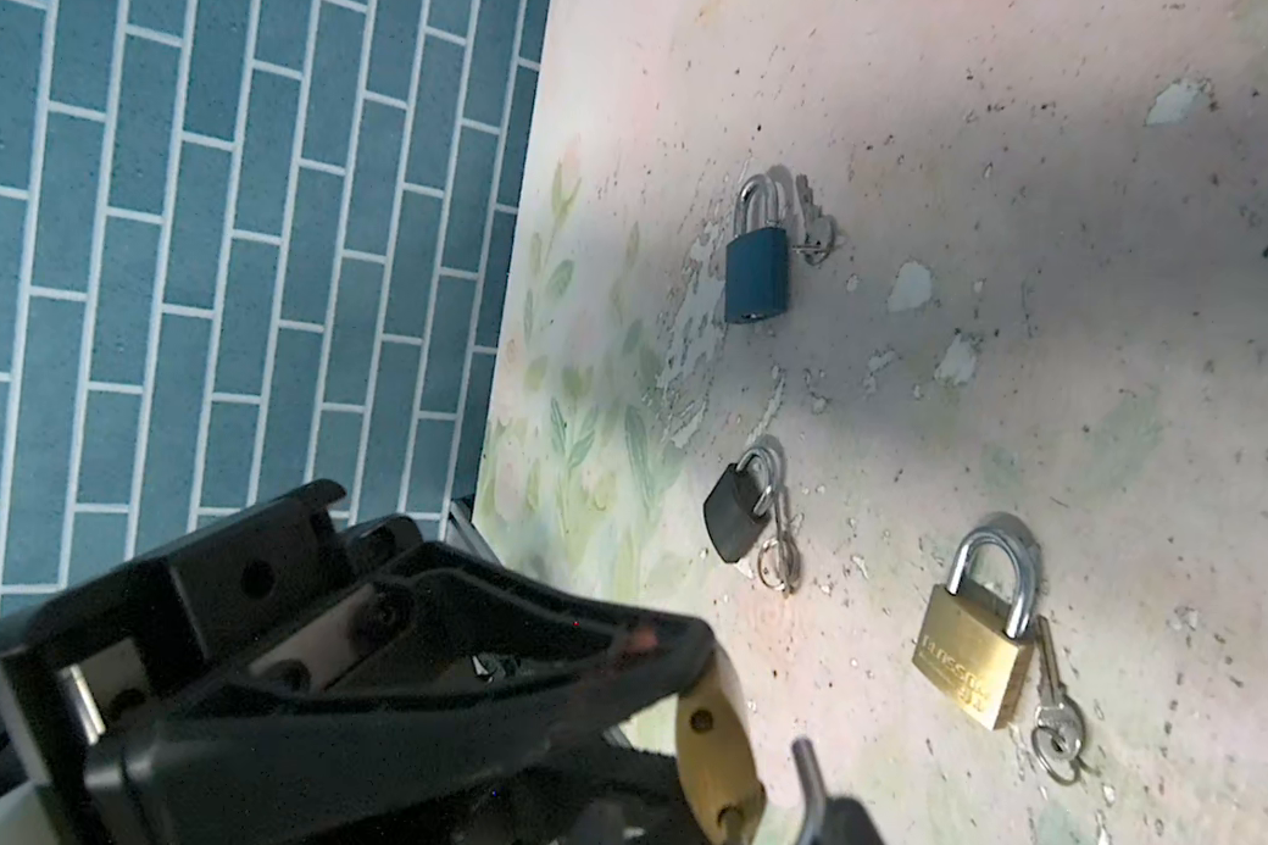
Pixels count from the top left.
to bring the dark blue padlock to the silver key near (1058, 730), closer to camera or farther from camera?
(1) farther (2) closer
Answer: 2
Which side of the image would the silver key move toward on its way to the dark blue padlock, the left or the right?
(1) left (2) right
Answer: 1
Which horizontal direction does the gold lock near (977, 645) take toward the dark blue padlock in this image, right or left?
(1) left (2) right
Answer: 1
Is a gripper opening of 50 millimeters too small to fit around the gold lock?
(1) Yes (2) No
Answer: 2
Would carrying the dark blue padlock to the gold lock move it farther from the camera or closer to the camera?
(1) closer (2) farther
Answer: 1
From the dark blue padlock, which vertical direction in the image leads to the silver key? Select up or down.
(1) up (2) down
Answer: 2
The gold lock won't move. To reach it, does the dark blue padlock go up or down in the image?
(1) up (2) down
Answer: 2
